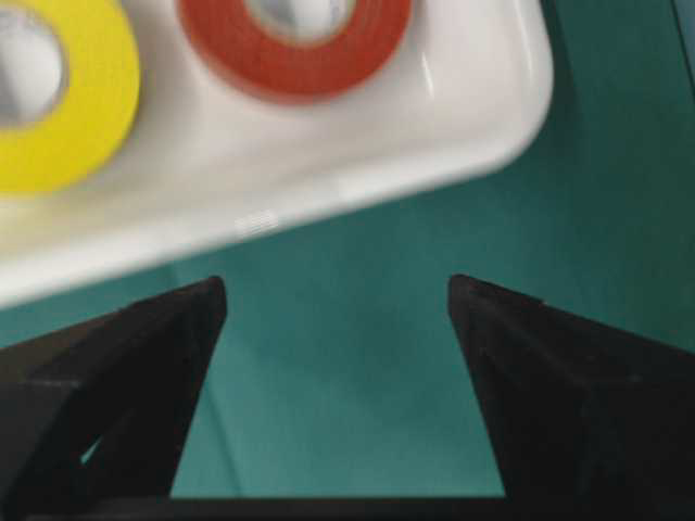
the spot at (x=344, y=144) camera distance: 24 centimetres
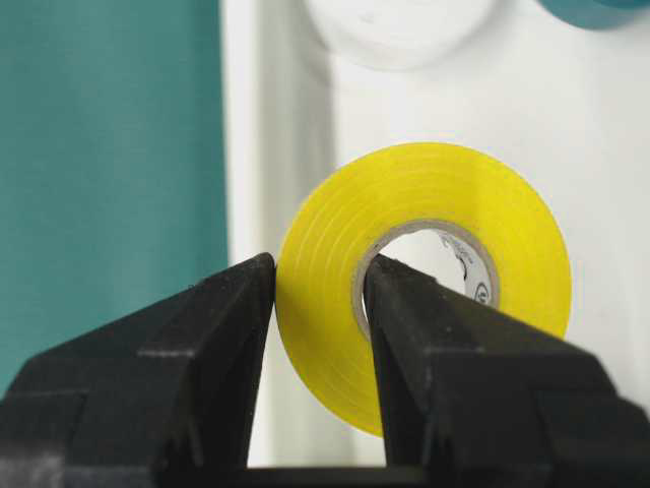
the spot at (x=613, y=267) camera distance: 26 centimetres
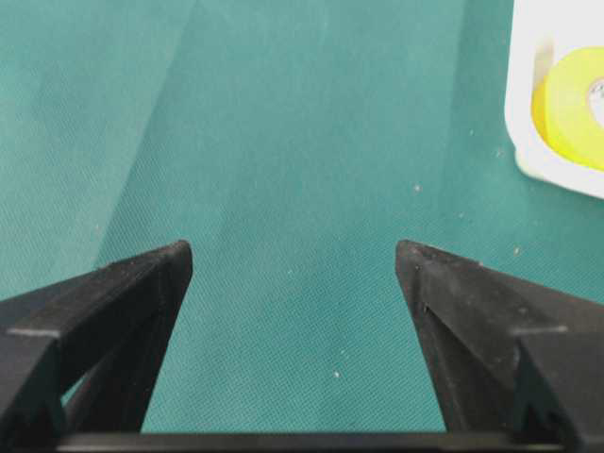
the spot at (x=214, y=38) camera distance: 30 centimetres
